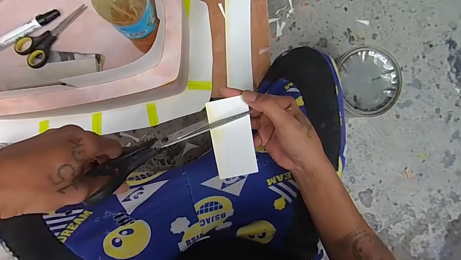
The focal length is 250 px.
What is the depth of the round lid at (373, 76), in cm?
57.7
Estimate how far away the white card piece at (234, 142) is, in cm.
32.1
